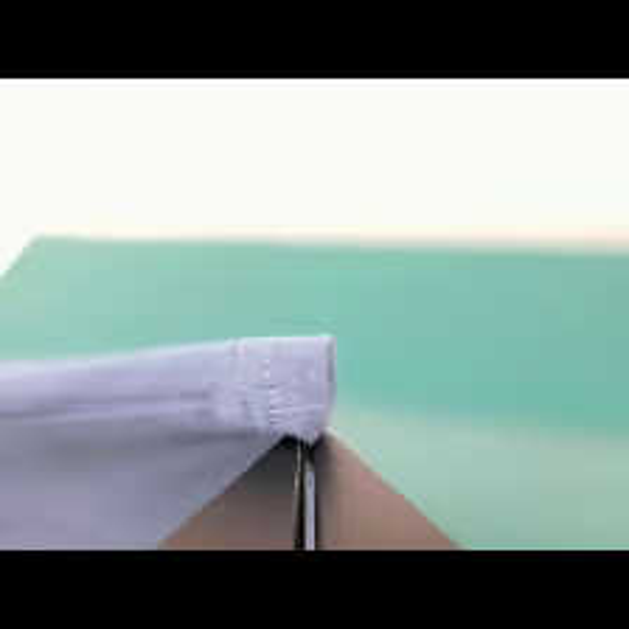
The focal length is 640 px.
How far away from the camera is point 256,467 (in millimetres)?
137

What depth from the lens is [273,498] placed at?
12.4 cm

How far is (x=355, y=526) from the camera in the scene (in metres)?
0.111

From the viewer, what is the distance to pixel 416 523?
0.368ft

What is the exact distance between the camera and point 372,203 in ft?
2.159

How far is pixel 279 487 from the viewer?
0.424ft

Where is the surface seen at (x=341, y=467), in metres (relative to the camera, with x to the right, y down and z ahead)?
(0.014, 0.025, 0.137)

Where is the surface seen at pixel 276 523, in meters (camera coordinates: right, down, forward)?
(0.001, 0.031, 0.116)

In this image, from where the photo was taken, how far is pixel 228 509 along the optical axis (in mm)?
118

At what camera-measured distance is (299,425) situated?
0.528ft

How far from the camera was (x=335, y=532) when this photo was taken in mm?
115
